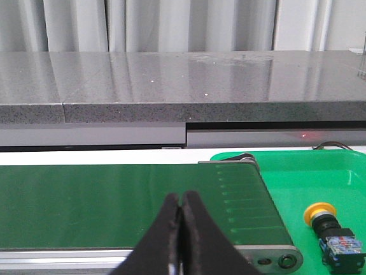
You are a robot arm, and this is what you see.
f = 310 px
> Are the gripper fingertips closer than 6.3 inches to the green belt at (106,202)?
Nope
> Give the along-axis distance from the fingertip plane to the button at (333,231). Tell me briefly.
Around 7 inches to go.
> left or right to line up w/ the button at (333,231)? Tell me briefly.
Right, that's it.
